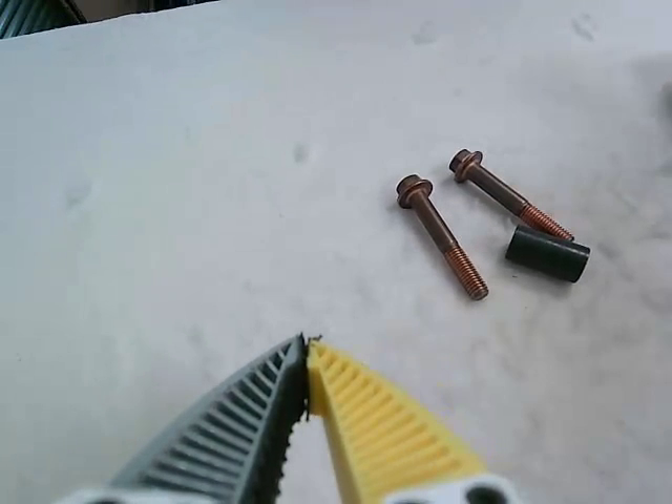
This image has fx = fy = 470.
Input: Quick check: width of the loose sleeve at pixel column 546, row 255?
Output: I'd say 1.7 centimetres.
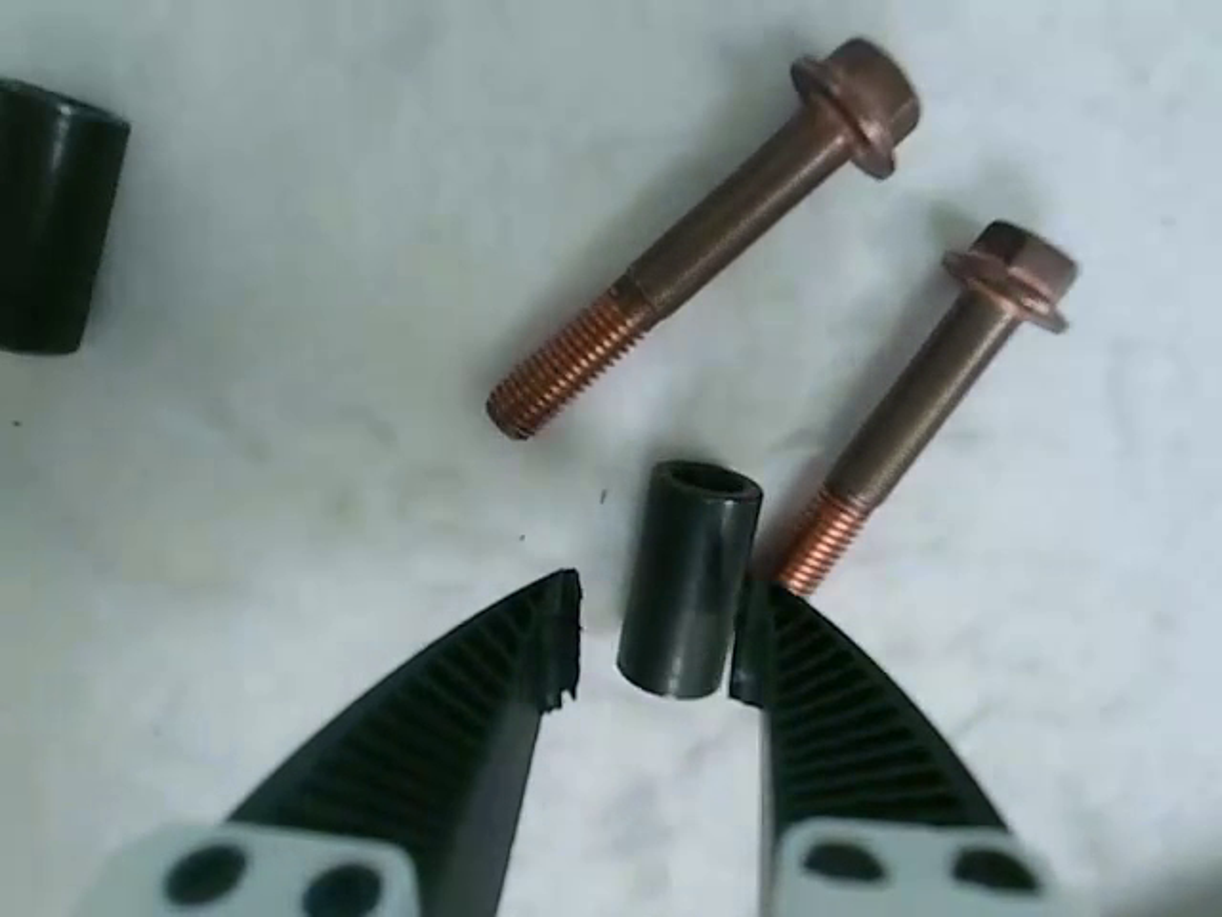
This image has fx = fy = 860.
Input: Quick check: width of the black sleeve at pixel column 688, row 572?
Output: I'd say 1.7 centimetres.
